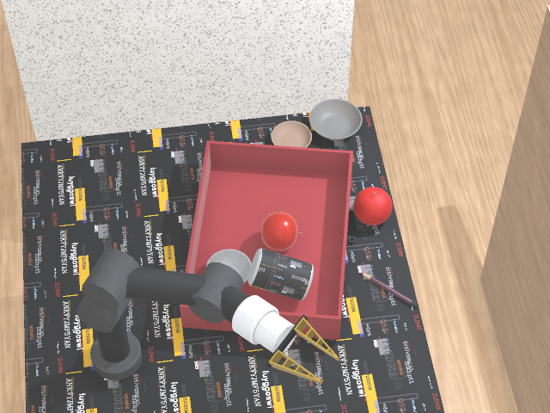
Prompt: I'm curious how long the can is. Answer in a sentence.
Response: It comes to about 0.12 meters.

Prompt: Please work out how wide the bowl near <335, 119> is. Answer in a sentence.
Response: It's about 0.11 meters across.

Prompt: Report the point-to-point distance between the pencil near <391, 291> and the bowl near <335, 119>. Tell me briefly.
Response: Best guess: 0.45 meters.

